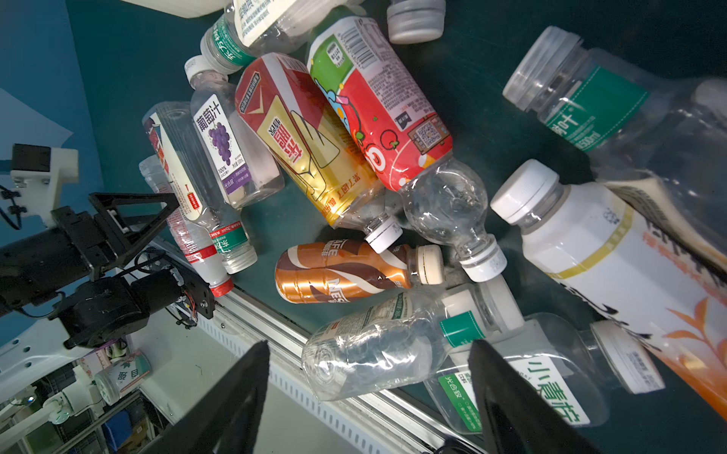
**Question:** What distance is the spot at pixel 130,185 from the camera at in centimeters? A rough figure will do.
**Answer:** Close to 52 cm.

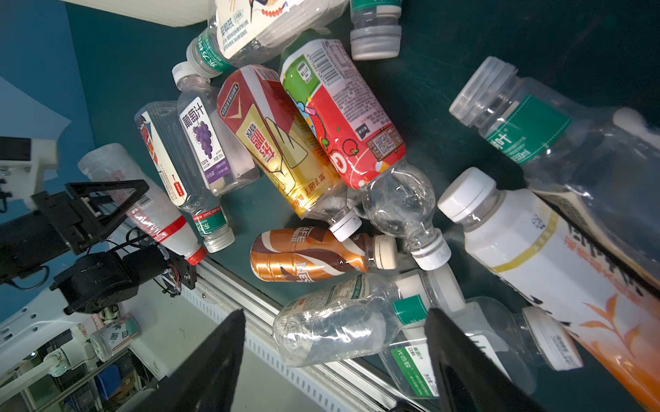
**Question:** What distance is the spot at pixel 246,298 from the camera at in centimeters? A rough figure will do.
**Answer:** Close to 40 cm.

